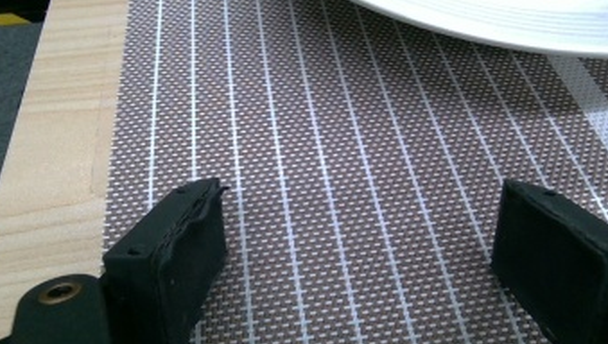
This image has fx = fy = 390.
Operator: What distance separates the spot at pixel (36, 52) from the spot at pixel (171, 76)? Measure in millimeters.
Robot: about 53 millimeters
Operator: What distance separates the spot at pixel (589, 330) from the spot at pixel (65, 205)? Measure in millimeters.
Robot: about 129 millimeters
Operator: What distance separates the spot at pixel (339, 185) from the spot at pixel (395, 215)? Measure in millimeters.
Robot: about 18 millimeters
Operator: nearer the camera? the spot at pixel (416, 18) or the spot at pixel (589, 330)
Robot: the spot at pixel (589, 330)
